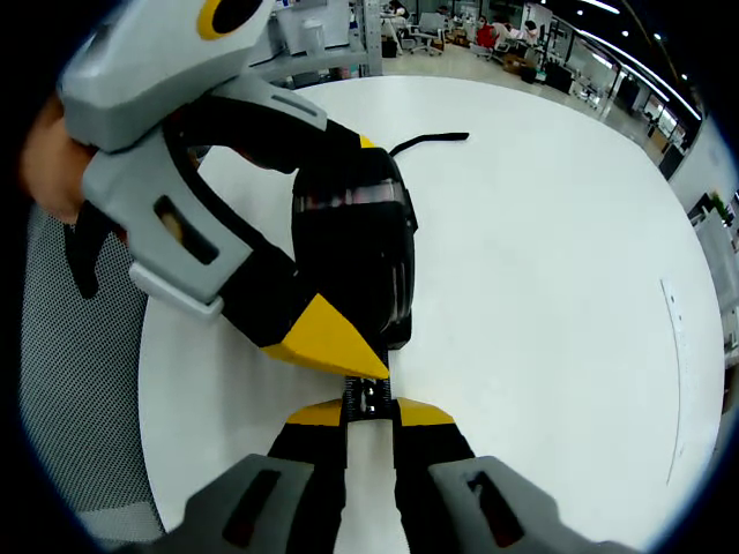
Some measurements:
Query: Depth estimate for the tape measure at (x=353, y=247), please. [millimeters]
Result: 78
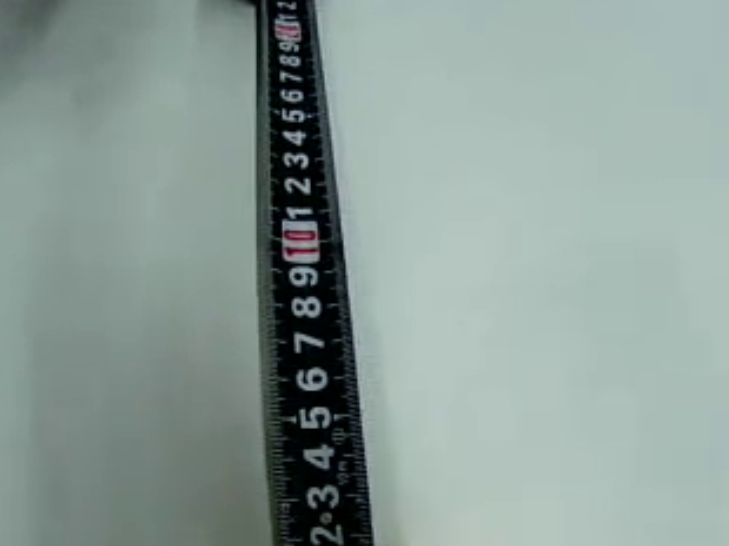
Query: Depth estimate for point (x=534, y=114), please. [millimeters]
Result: 177
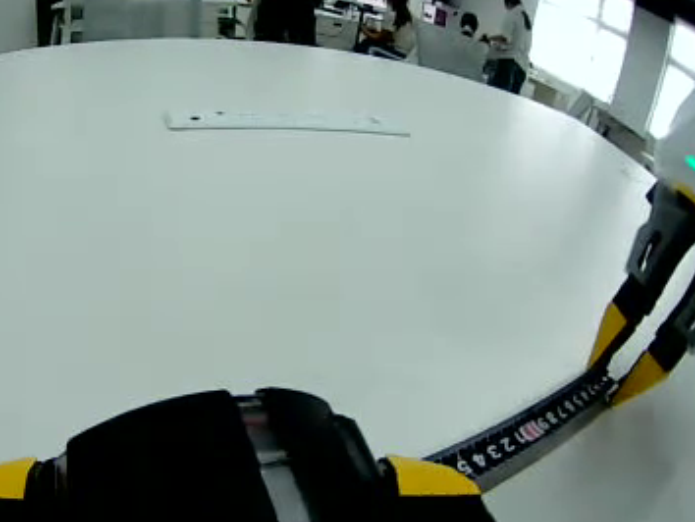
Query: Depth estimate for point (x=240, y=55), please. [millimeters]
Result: 724
